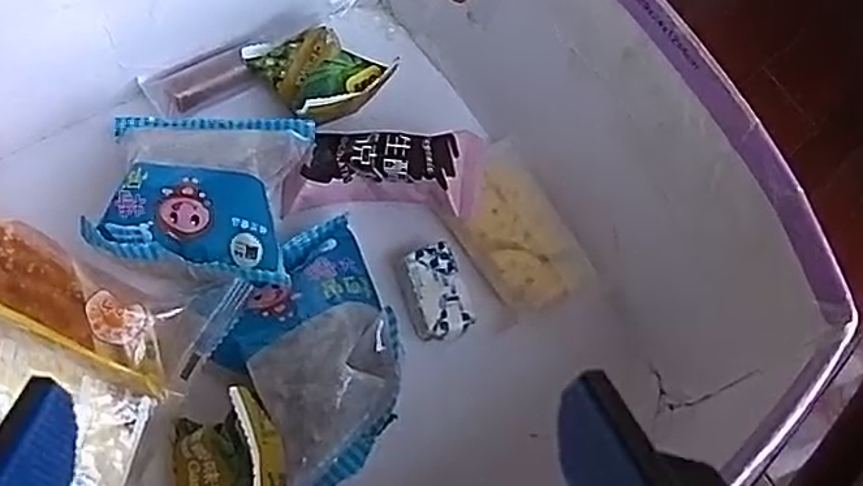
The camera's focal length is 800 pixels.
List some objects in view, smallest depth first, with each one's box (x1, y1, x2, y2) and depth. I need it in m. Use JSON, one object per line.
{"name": "blue snack package", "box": [82, 116, 314, 287], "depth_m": 0.271}
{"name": "pink black snack packet", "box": [289, 130, 486, 218], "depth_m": 0.302}
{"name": "clear plastic snack bag", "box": [454, 141, 595, 313], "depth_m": 0.315}
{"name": "green snack packet", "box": [241, 26, 394, 122], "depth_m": 0.323}

